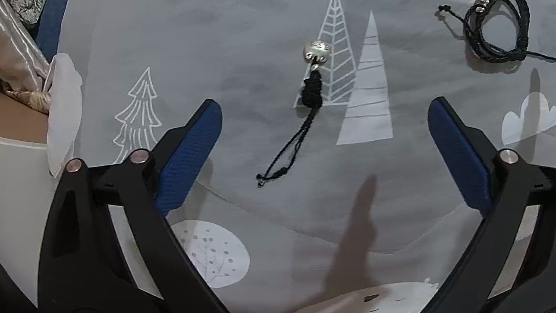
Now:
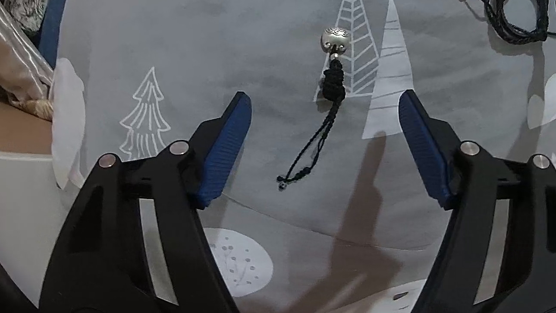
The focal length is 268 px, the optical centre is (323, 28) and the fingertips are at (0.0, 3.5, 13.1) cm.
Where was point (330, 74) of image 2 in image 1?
[309, 83]
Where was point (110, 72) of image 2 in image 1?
[108, 70]
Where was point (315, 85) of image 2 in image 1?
[296, 93]
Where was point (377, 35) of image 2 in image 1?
[356, 49]
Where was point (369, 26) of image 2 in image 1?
[349, 40]
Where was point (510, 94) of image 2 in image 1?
[485, 110]
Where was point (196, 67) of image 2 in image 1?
[188, 71]
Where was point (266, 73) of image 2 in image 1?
[252, 80]
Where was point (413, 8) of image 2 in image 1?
[392, 25]
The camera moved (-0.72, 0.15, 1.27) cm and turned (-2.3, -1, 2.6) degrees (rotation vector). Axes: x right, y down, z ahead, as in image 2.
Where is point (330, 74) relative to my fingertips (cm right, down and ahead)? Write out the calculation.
Match in image 1: (309, 83)
Lens distortion: small
Without the rotation = (309, 83) rotated by (2.3, 1, -2.6) degrees = (316, 72)
Disparity in x = 316 - 330 = -14 px
Pixels from centre = 316 - 323 = -7 px
Depth = (focal length × move right - pixels from centre × move ahead) / disparity = (268 × (-0.72) - (-7) × 1.27) / (-14) = (-192.96 - (-8.89)) / (-14) = -184.07 / (-14) = 13.1 cm
Right of the camera = (x - centre x) × depth / focal length = (330 - 323) × 13.1 / 268 = 0.3 cm
Down from the camera = (y - centre y) × depth / focal length = (74 - 28) × 13.1 / 268 = 2.2 cm
From the fingertips = (right, down, depth) - fingertips = (0.3, 2.2, 13.1) - (0.0, 3.5, 13.1) = (0.3, -1.3, 0.0) cm
Between the fingers? maybe
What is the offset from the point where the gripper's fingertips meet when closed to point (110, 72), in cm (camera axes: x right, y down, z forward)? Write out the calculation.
Match in image 1: (108, 70)
Lens distortion: too large to triangulate
Depth ≈ 13.7 cm
Right of the camera ≈ -14.5 cm
Down from the camera ≈ 2.9 cm
From the fingertips = (right, down, depth) - fingertips = (-14.5, 2.9, 13.7) - (0.0, 3.5, 13.1) = (-14.5, -0.6, 0.6) cm
Between the fingers? no
